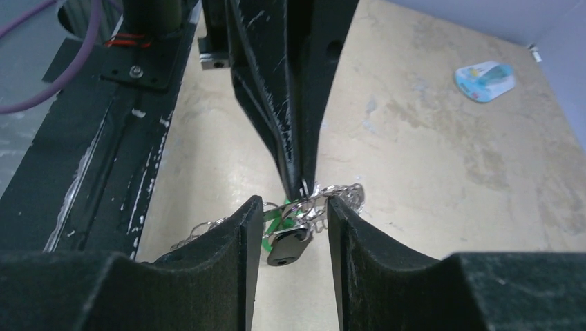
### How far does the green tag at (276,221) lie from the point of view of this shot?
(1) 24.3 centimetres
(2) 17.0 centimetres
2

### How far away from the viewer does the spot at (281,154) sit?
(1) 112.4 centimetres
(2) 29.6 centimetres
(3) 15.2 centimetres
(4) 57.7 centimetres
3

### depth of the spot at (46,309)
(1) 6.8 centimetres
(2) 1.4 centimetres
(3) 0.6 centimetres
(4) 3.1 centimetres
4

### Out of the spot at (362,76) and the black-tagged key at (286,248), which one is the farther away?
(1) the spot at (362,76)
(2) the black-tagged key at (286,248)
1

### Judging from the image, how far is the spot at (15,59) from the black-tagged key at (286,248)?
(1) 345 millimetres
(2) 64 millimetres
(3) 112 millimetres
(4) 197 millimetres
1

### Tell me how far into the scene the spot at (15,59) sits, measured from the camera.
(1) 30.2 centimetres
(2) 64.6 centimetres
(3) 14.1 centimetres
1

